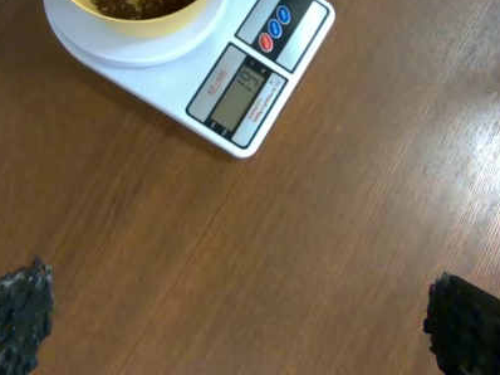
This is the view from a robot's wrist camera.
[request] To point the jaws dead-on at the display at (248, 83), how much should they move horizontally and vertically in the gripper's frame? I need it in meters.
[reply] 0.001 to the right, 0.023 down
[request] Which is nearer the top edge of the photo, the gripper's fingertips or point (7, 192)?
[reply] point (7, 192)
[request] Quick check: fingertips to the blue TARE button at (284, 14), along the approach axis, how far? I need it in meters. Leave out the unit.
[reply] 0.278
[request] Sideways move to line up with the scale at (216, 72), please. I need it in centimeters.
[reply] 2.3 to the left
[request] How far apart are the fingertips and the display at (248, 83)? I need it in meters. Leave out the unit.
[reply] 0.242
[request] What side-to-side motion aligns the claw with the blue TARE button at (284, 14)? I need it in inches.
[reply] 1.2 to the right
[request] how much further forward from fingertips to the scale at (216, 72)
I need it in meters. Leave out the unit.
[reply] 0.241
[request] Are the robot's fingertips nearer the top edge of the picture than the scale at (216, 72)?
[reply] no
